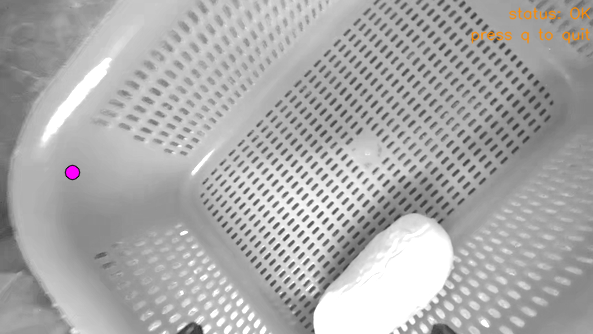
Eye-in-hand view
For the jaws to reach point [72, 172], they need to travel 13.7 centimetres left, 4.4 centimetres up and 5.6 centimetres forward.
